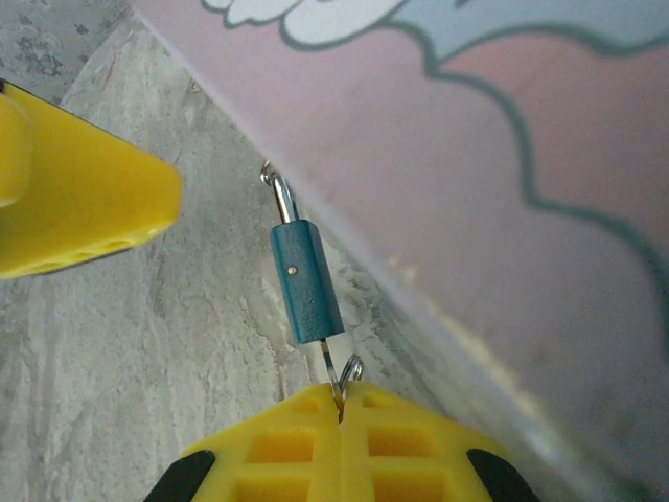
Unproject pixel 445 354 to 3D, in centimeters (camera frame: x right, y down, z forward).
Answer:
(2.6, 2.5, 9.7)

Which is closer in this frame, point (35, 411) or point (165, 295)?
point (165, 295)

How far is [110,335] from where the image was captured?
19.5 cm

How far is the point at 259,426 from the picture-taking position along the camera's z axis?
0.073 meters

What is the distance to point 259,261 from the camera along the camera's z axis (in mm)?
150

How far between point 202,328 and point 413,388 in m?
0.090

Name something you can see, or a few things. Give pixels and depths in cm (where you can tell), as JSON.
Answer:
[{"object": "marble table", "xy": [136, 345], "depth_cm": 17.8}, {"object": "cartoon tin", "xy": [491, 157]}]

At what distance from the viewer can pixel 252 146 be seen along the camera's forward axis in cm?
18.3

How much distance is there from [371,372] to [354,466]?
1.86 inches

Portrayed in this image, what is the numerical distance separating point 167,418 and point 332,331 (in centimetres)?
9.5

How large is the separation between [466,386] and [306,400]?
36mm

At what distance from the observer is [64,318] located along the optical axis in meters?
0.233

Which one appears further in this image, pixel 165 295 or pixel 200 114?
pixel 200 114

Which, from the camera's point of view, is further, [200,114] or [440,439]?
[200,114]

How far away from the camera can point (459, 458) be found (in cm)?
6.2

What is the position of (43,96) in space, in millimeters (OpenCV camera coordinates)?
(-345, -181, 475)

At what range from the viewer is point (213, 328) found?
5.94 inches

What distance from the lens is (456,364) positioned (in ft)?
0.311
